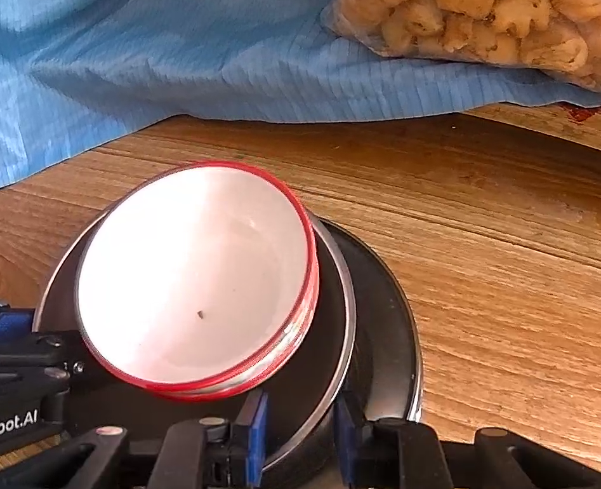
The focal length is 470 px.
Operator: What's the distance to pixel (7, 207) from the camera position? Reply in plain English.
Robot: Relative to the camera, pixel (7, 207) sits at a depth of 31.9 cm.
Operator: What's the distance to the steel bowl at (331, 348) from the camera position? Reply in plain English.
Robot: Relative to the camera, the steel bowl at (331, 348) sits at a depth of 12.8 cm.
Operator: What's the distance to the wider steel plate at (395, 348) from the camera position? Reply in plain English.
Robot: Relative to the camera, the wider steel plate at (395, 348) sits at a depth of 17.9 cm.
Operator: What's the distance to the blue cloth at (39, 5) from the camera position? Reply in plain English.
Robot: Relative to the camera, the blue cloth at (39, 5) sits at a depth of 27.3 cm.
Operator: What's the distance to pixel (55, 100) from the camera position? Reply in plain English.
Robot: Relative to the camera, pixel (55, 100) sits at a depth of 33.4 cm.
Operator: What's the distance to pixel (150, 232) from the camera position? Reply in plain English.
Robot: Relative to the camera, pixel (150, 232) sits at a depth of 15.3 cm.
